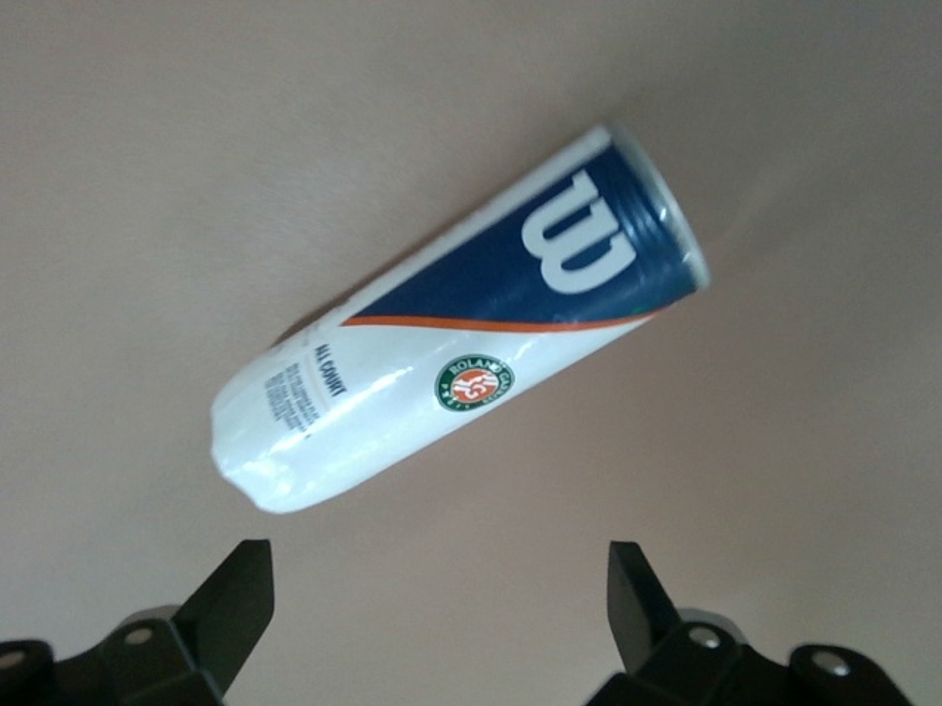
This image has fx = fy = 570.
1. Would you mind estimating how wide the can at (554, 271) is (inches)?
Just about 2.6 inches.
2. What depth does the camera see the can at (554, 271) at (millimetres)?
195 millimetres.
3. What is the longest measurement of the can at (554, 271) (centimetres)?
Roughly 20.6 centimetres.
